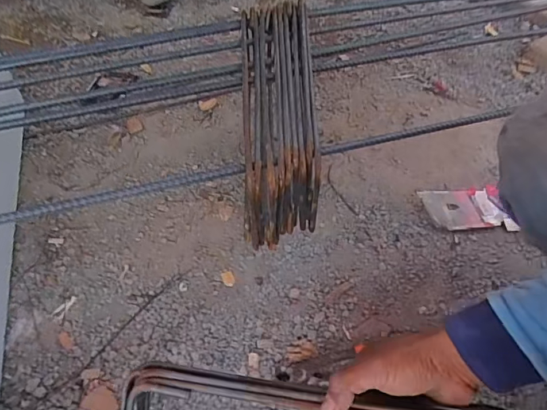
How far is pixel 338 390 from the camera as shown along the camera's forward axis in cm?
35.5

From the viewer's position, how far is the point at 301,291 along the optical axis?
597 millimetres

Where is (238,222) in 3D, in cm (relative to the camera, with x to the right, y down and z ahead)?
(-5.3, 2.6, 67.1)

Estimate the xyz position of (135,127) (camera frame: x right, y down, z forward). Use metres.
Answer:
(-0.250, -0.141, 0.808)

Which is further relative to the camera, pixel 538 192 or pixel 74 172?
pixel 74 172

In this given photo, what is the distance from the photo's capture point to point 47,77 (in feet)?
1.847

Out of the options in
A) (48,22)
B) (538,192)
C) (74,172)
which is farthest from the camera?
(48,22)

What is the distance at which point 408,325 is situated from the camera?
0.562m

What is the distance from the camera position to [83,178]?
734mm

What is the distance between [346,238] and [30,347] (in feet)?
1.417

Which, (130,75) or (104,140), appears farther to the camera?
(104,140)

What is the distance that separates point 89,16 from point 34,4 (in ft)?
0.507

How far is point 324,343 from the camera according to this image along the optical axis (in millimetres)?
547

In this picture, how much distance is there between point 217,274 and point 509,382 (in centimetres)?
37.8

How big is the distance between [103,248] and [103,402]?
0.221 m

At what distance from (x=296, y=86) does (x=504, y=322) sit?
36.1 cm

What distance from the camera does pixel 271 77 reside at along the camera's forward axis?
22.50 inches

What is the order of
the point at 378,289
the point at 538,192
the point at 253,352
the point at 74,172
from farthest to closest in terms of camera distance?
the point at 74,172
the point at 378,289
the point at 253,352
the point at 538,192

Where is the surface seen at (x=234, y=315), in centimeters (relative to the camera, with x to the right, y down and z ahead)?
(-5.1, 14.2, 57.7)

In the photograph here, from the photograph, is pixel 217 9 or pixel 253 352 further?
pixel 217 9

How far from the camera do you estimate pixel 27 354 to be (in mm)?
539

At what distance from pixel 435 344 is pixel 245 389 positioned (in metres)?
0.163

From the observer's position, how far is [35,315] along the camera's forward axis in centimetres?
56.9
